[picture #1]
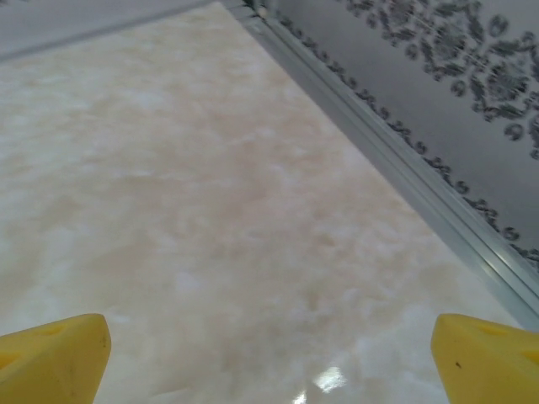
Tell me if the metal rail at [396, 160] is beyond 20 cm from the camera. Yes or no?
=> yes
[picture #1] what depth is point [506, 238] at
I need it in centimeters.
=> 28.2 cm
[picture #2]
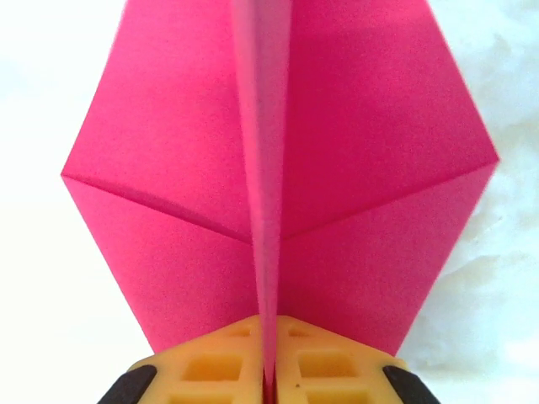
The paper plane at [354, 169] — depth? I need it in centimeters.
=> 7.6 cm
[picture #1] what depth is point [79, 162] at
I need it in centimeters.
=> 28.1 cm
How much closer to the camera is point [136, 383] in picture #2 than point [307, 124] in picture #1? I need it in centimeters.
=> 26.6 cm
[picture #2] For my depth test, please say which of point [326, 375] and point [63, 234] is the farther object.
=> point [63, 234]
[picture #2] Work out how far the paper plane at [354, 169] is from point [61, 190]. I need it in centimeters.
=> 7.9 cm
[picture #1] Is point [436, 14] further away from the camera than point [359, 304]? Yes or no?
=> yes
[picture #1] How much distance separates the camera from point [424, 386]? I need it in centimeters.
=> 21.3 cm
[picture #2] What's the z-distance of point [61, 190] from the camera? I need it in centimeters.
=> 9.2 cm
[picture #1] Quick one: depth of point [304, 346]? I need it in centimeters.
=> 22.1 cm
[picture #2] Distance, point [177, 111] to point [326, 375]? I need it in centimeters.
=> 6.6 cm
